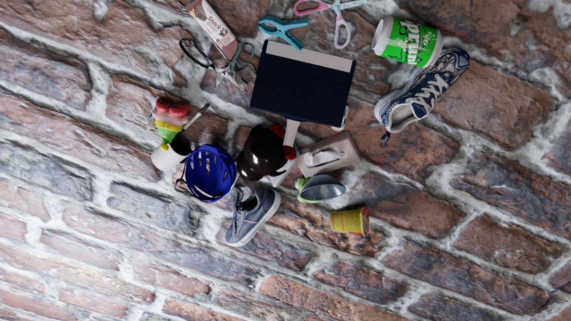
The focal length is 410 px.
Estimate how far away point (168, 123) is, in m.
1.114
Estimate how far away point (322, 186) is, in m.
1.183
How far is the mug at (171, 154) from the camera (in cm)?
125.4
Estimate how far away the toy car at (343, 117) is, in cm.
111.6
